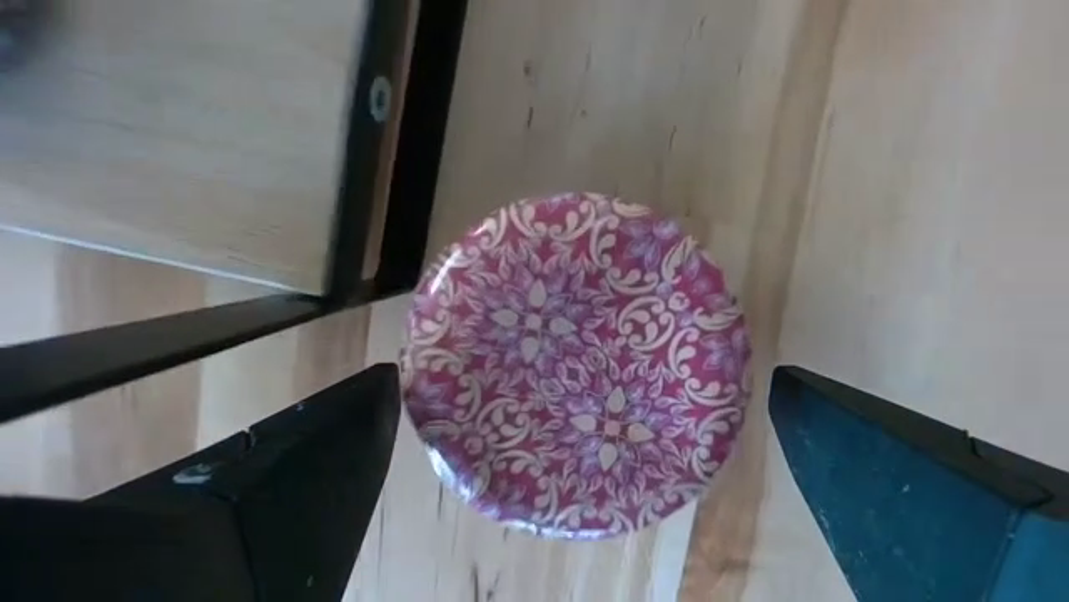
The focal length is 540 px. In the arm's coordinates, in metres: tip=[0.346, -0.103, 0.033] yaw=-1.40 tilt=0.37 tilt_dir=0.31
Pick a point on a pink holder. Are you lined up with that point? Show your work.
Pink holder: at (575, 363)
Where the gripper would land: (588, 400)
Offset right in the picture ≈ -0.003 m
Offset up in the picture ≈ 0.009 m
Picture right, in the arm's axes = (cos(yaw), sin(yaw)) = (cos(-1.40), sin(-1.40)) = (0.170, -0.985)
Picture up, in the arm's axes = (-sin(yaw), cos(yaw)) = (0.985, 0.170)
Move = offset right × picture right + offset up × picture up = -0.003 × (0.170, -0.985) + 0.009 × (0.985, 0.170) = (0.008, 0.004) m
Goal = tip + move = (0.346, -0.103) + (0.008, 0.004) = (0.354, -0.099) m
Length of the move = √(0.008² + 0.004²) = 0.009 m
Lined up (within 0.02 m)? 0.009 < 0.02, so yes
